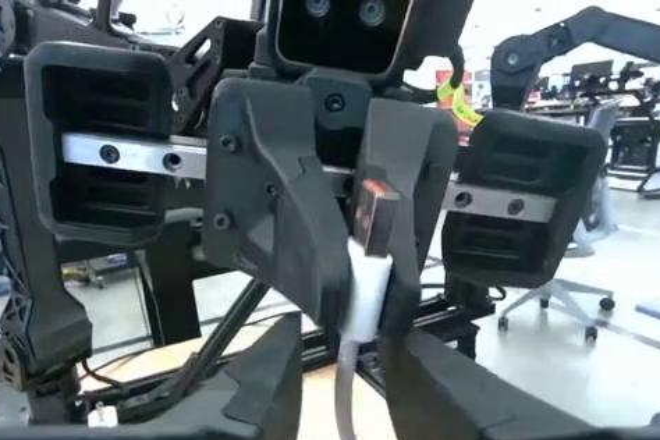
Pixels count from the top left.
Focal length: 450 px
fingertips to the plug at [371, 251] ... 2.4 cm
